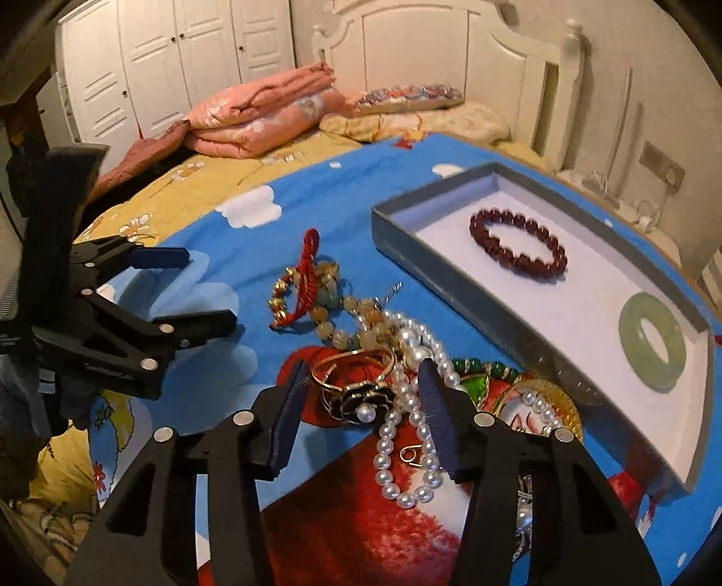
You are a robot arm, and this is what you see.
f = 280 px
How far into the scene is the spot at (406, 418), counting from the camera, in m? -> 0.122 meters
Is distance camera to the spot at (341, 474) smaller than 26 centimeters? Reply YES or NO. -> YES
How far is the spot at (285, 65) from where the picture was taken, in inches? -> 59.2 inches
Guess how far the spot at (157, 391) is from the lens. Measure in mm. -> 95 millimeters
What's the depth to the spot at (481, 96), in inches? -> 30.9 inches
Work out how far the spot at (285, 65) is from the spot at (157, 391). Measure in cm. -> 235.2 centimeters
